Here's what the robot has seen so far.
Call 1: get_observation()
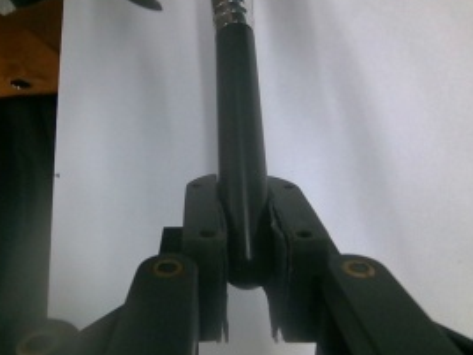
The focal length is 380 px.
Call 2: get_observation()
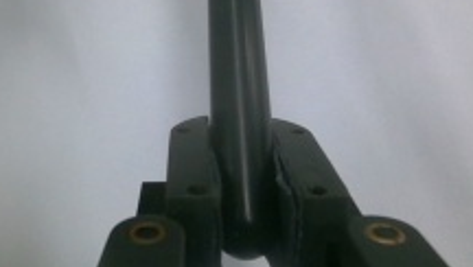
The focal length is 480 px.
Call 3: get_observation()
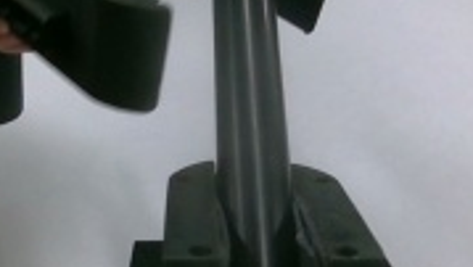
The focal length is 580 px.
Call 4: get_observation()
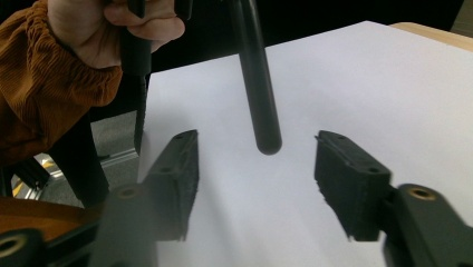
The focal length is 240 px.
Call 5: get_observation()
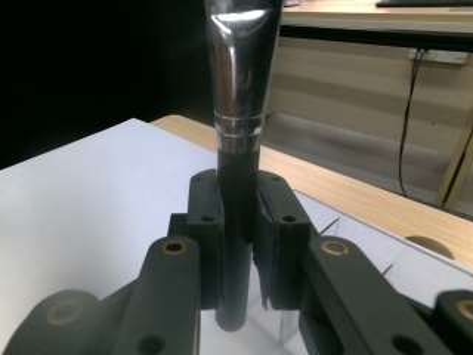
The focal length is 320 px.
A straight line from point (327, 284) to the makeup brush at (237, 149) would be 34 millimeters long.
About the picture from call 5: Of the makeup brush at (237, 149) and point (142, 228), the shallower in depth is the makeup brush at (237, 149).
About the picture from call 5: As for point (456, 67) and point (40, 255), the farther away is point (456, 67).
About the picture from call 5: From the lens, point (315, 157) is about 1819 millimeters away.
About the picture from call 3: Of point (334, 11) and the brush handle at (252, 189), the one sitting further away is point (334, 11).
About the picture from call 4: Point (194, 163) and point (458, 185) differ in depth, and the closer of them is point (194, 163).
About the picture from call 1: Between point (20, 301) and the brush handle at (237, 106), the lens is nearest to the brush handle at (237, 106).
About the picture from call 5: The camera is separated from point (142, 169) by 482 millimeters.
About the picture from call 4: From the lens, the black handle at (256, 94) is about 109 millimeters away.
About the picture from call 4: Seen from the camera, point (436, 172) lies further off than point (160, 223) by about 139 millimeters.
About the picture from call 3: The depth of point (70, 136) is 356 millimeters.
